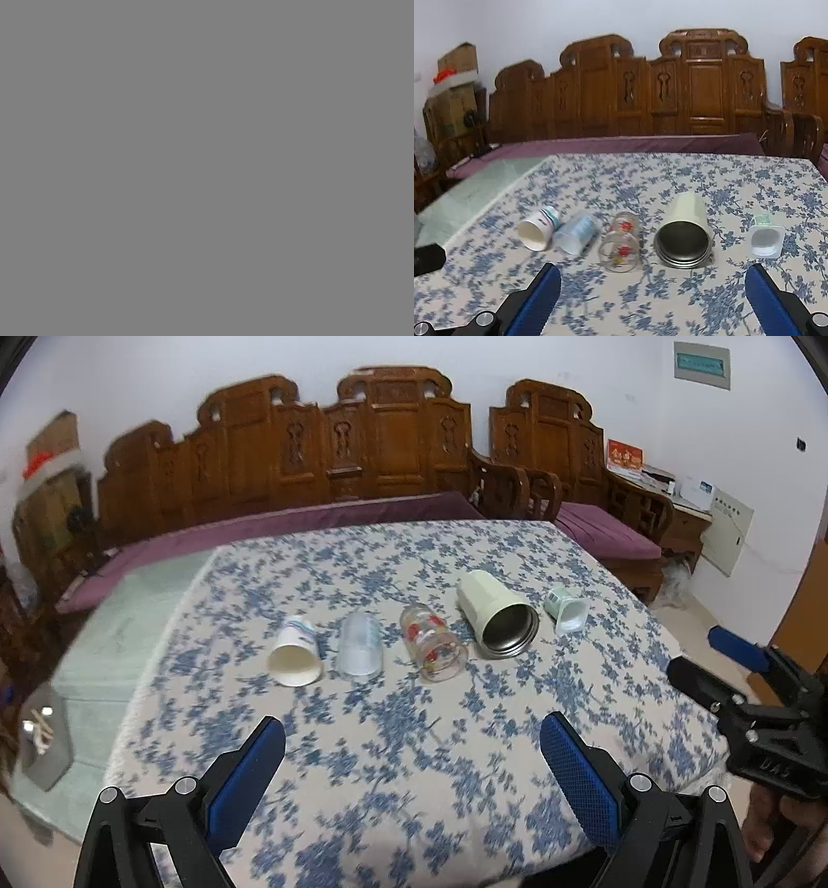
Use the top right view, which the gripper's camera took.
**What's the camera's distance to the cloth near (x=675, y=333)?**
269 millimeters.

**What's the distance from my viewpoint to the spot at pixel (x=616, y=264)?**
412 millimeters.

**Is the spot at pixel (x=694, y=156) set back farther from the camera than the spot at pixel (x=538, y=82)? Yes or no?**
No.

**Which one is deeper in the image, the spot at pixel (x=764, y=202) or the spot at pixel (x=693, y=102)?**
The spot at pixel (x=693, y=102).

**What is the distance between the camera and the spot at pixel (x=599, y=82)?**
1603 millimeters.

